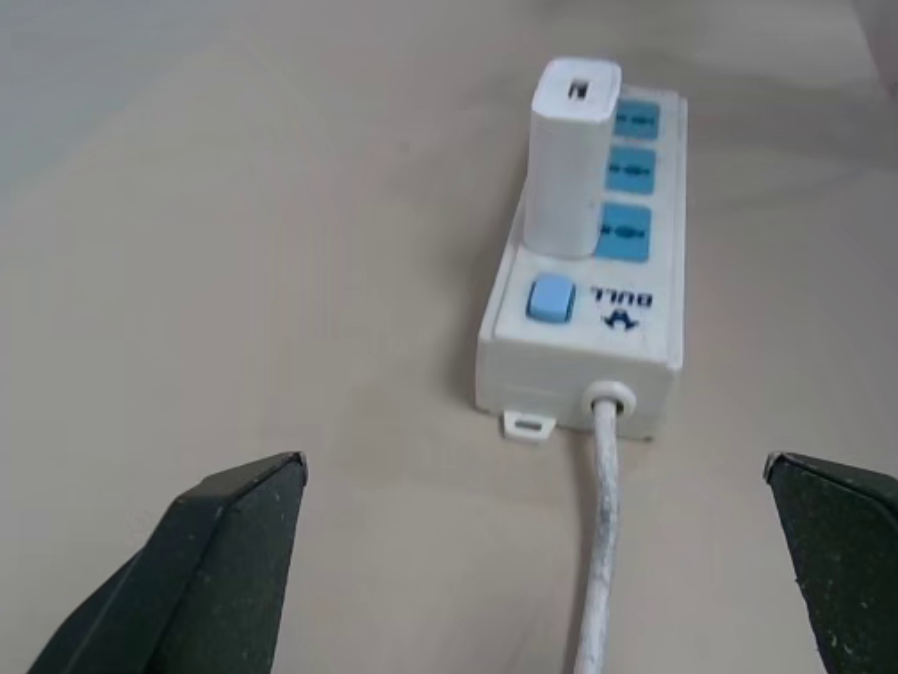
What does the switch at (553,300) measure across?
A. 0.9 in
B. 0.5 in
B. 0.5 in
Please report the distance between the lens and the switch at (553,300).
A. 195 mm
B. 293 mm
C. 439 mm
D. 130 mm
A. 195 mm
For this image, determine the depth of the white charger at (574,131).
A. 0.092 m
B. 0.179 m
B. 0.179 m
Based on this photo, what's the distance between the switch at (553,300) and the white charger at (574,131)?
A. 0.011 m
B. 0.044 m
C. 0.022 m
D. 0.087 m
B. 0.044 m
